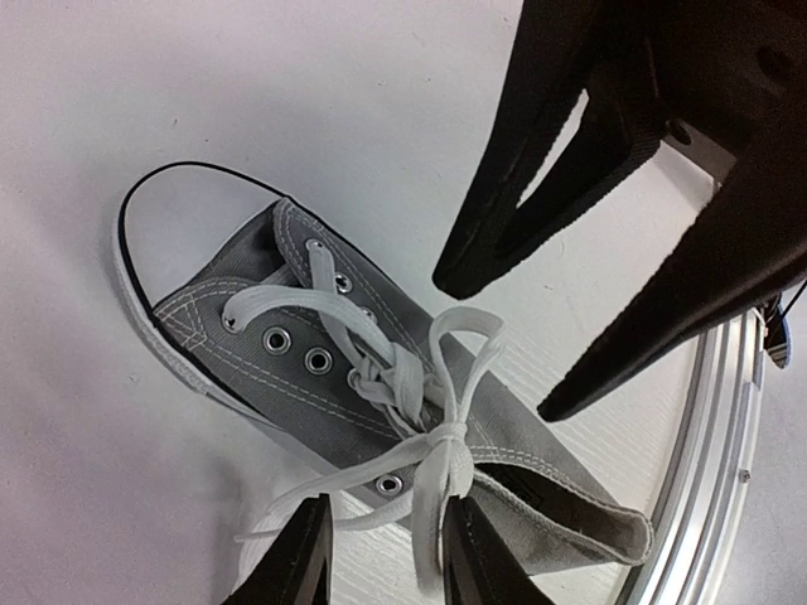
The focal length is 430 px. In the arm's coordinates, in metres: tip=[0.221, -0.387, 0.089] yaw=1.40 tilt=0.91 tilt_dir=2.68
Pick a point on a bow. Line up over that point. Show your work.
Bow: at (444, 441)
Spot straight below the gripper: (344, 499)
Offset right in the picture ~ 0.017 m
Offset up in the picture ~ 0.018 m
Picture right, in the arm's axes = (cos(yaw), sin(yaw)) = (cos(1.40), sin(1.40)) = (0.170, 0.985)
Picture up, in the arm's axes = (-sin(yaw), cos(yaw)) = (-0.985, 0.170)
Move = offset right * picture right + offset up * picture up = 0.017 * (0.170, 0.985) + 0.018 * (-0.985, 0.170) = (-0.015, 0.020) m
Target = tip + move = (0.221, -0.387) + (-0.015, 0.020) = (0.206, -0.367) m
Distance to move = sqrt((-0.015)**2 + 0.020**2) = 0.025 m
Lined up before the move (within 0.02 m)? 0.025 >= 0.02, so no
